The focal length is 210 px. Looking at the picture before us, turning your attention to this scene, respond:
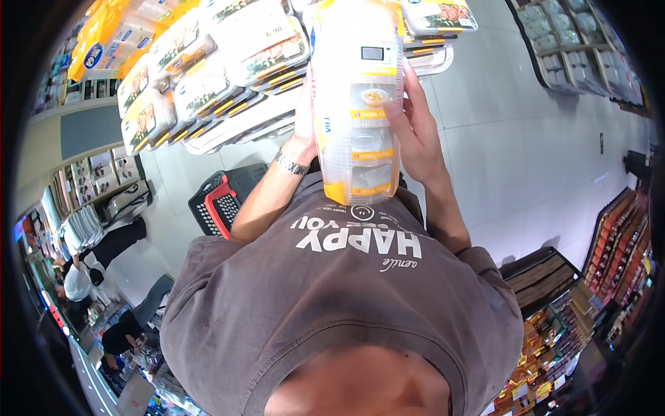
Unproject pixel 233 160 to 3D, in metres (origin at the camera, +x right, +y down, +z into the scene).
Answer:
(-0.879, -0.438, 1.542)

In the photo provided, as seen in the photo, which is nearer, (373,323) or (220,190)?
(373,323)

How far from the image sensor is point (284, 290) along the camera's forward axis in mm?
180

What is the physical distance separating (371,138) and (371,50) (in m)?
0.103

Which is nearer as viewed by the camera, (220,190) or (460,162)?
(220,190)

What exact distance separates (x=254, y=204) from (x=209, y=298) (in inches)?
8.16

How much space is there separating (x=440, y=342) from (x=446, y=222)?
21.6 centimetres

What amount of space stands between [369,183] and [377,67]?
0.144 metres

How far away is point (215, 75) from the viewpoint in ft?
1.140

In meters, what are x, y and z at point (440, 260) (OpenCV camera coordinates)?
(0.115, 0.054, 0.222)

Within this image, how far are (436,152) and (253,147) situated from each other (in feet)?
4.970

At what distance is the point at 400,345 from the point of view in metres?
0.140

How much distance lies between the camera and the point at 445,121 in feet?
4.329

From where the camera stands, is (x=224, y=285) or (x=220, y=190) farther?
(x=220, y=190)

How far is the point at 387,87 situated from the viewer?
0.663 ft

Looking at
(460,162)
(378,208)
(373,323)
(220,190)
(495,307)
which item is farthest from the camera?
(460,162)

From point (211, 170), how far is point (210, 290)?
180.3cm

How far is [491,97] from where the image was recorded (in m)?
1.221

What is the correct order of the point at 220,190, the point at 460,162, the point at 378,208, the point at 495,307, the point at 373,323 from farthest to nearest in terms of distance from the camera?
the point at 460,162 → the point at 220,190 → the point at 378,208 → the point at 495,307 → the point at 373,323

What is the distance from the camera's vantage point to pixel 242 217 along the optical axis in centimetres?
36.6

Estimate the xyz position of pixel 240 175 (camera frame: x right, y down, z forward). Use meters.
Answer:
(-0.547, -0.206, 1.053)

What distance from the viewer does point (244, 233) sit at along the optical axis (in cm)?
36.3

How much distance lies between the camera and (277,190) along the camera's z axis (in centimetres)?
34.5
